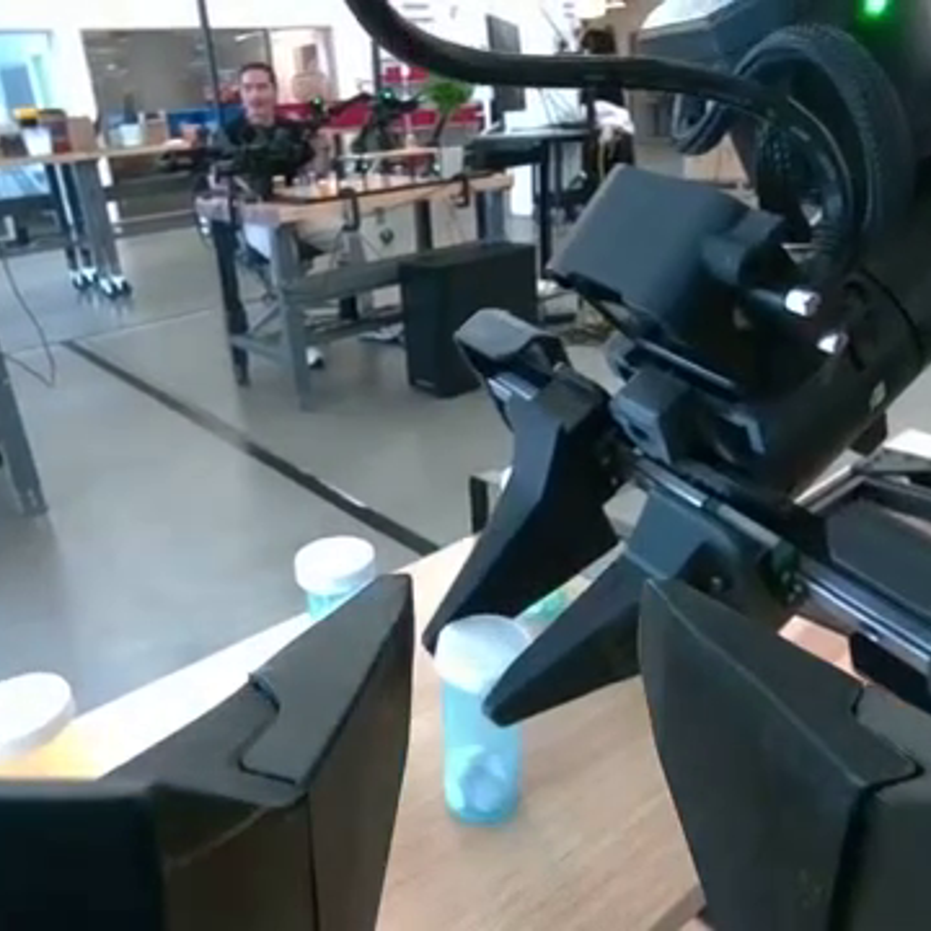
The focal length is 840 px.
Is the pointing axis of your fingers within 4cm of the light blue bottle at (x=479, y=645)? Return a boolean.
False

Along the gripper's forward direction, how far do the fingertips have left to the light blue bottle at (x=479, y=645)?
Roughly 108mm

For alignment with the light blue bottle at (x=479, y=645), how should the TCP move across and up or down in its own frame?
7mm left; 71mm down

